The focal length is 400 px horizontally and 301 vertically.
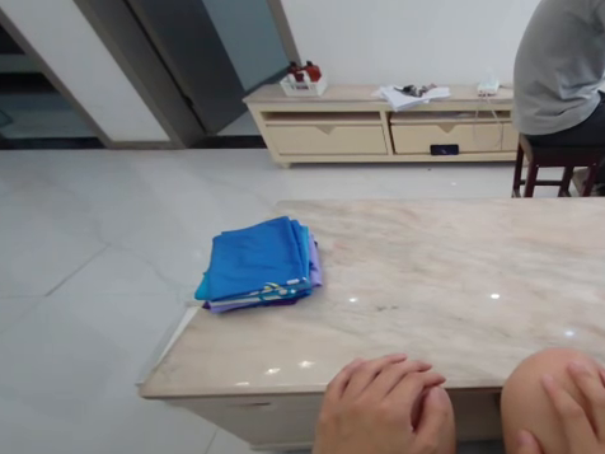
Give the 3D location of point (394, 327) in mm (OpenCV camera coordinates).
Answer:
(136, 216, 643)

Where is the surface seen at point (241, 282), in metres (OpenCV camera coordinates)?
(-0.101, 0.131, 0.781)

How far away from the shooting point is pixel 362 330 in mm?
655

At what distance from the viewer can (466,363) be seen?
0.526 m

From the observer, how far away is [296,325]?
0.718m

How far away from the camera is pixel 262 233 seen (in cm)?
88.0

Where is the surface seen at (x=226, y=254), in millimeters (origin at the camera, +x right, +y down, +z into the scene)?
(-132, 72, 855)

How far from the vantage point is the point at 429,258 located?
811mm

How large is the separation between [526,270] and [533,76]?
86.8 centimetres

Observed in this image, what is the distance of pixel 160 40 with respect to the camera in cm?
296.3

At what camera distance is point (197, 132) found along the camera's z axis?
328.1 centimetres

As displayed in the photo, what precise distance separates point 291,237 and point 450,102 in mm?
1618

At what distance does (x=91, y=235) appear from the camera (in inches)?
88.56

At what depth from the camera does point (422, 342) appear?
1.941 ft
